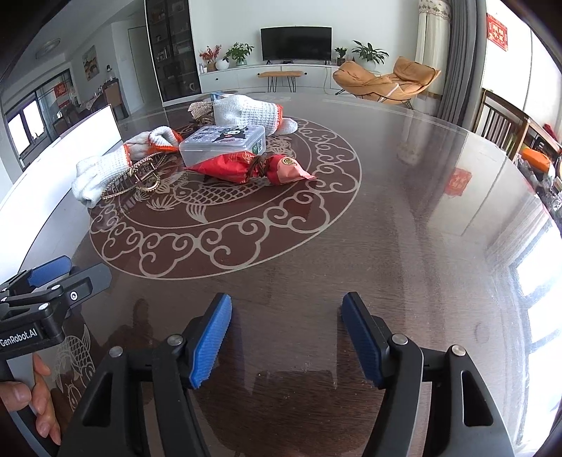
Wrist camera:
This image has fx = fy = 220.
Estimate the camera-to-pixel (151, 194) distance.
About 205 mm from the camera.
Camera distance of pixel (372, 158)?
Depth: 232 mm.
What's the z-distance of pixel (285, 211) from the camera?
176 mm, roughly.
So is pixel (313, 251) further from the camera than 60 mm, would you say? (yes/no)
yes
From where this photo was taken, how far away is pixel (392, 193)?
Around 189 mm.
